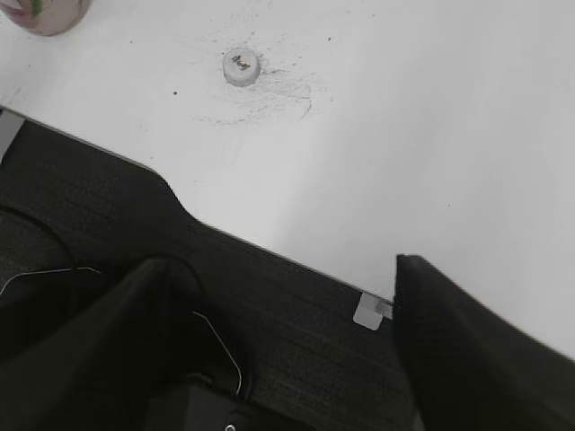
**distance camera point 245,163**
35.3 centimetres from the camera.

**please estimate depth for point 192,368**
Looks like 105.9 centimetres.

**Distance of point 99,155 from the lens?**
Its depth is about 117.7 centimetres.

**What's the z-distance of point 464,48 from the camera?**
Around 37.9 centimetres.

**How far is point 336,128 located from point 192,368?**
I'd say 88.0 centimetres.

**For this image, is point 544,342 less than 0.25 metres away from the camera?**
no

